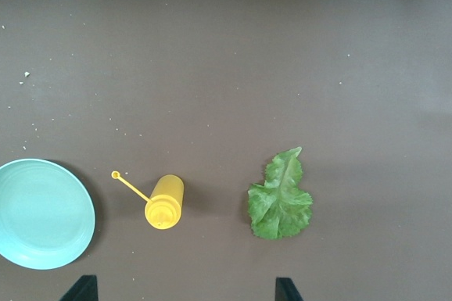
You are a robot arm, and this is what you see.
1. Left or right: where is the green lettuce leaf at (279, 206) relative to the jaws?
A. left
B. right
B. right
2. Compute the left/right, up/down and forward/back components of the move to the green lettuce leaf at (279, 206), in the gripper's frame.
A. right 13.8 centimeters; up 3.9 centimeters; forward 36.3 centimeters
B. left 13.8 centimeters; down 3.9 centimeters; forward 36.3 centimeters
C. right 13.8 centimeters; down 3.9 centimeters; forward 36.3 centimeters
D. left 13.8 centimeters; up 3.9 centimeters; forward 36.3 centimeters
C. right 13.8 centimeters; down 3.9 centimeters; forward 36.3 centimeters
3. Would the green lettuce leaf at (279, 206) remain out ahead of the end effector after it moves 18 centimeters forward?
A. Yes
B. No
A. Yes
